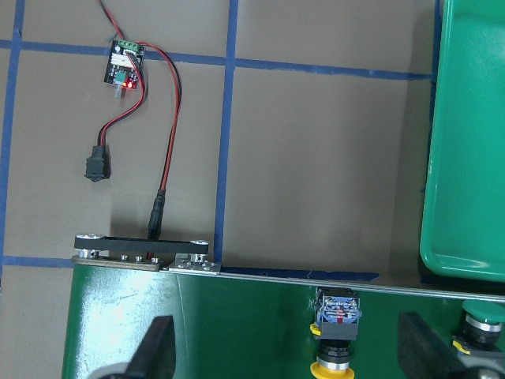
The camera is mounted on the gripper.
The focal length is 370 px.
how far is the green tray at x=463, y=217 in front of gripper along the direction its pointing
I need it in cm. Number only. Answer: 27
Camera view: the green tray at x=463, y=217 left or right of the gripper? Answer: right
